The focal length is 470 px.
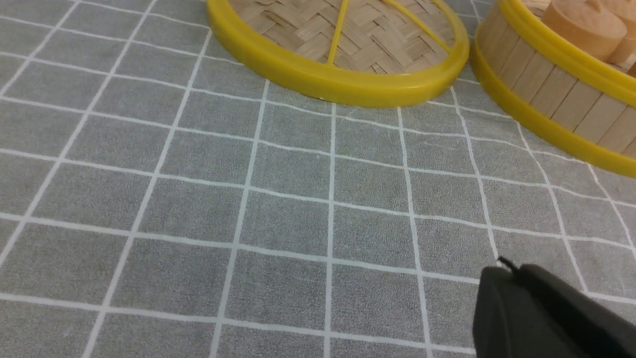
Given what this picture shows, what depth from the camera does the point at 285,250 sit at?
9.60 inches

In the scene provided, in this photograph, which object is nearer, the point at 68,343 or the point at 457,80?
the point at 68,343

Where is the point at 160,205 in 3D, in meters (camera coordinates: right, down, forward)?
(-0.082, 0.014, 0.247)

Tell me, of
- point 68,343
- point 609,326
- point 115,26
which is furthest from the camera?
point 115,26

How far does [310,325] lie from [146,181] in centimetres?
11.7

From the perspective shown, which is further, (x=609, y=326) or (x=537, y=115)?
(x=537, y=115)

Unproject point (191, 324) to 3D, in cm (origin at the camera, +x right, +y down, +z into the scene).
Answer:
(-5.5, 6.3, 20.7)

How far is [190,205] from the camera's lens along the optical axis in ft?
0.823

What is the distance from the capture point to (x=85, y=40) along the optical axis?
12.97 inches

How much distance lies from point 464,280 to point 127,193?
0.185m

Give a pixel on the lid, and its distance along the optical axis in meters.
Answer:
(335, 81), 0.327 meters

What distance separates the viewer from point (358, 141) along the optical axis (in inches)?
12.39

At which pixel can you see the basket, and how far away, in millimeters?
(555, 92), 339 millimeters

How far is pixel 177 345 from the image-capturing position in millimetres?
200

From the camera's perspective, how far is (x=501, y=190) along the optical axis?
31.1 cm

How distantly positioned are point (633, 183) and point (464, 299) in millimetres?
193

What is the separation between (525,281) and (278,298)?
0.141 metres

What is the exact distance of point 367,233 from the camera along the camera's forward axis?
0.865 ft

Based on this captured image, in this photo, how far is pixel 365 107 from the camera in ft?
1.120
